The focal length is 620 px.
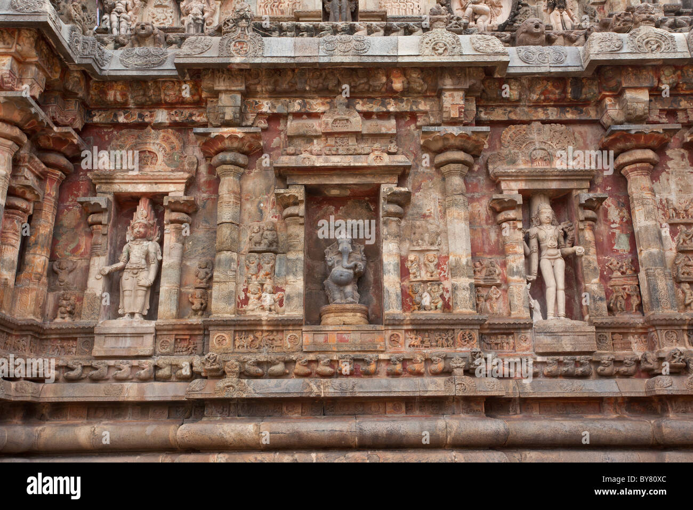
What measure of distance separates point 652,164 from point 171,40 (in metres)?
8.43

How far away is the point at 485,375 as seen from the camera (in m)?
9.13

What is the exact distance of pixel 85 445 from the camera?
889 centimetres

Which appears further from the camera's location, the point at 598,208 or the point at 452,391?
the point at 598,208

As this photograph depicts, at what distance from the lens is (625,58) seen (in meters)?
9.89

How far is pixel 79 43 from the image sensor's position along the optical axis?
995cm

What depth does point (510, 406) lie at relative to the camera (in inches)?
364

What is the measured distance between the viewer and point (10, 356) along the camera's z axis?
29.9 ft

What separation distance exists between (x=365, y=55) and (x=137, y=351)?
5.84 metres

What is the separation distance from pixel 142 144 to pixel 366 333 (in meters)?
5.08

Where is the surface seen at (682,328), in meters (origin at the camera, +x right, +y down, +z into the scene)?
(5.07, 1.11, 9.40)

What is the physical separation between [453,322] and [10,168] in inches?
279

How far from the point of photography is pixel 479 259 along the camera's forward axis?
33.1 feet

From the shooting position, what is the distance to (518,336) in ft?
31.4

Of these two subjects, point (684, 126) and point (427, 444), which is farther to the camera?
point (684, 126)

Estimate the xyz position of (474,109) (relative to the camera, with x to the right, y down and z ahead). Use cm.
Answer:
(213, -243, 1038)

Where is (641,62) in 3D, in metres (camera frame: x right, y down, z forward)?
(4.72, -3.09, 9.98)

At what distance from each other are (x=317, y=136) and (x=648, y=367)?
20.6 ft

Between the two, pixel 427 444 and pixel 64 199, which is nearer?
pixel 427 444

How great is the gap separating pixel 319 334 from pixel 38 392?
13.7ft

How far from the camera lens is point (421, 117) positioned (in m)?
10.5
